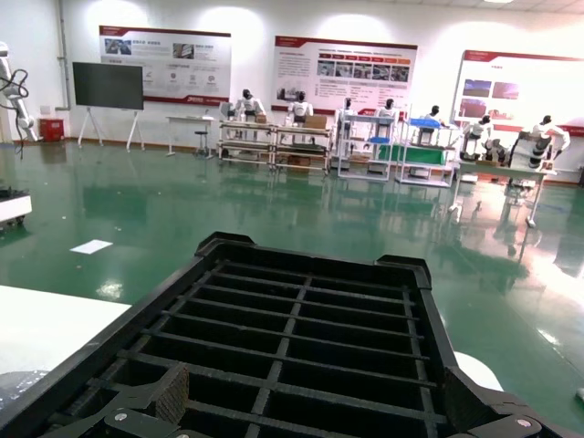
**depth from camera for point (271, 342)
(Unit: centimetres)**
Depth: 38.5 centimetres.

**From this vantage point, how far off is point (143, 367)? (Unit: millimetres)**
I'd estimate 328 millimetres.

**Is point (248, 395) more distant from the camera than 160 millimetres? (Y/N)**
Y

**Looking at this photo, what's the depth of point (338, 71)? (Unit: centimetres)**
Roughly 636.8 centimetres.

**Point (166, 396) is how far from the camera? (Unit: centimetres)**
Somewhere near 13.9 centimetres.

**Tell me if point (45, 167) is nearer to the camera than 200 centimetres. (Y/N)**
N

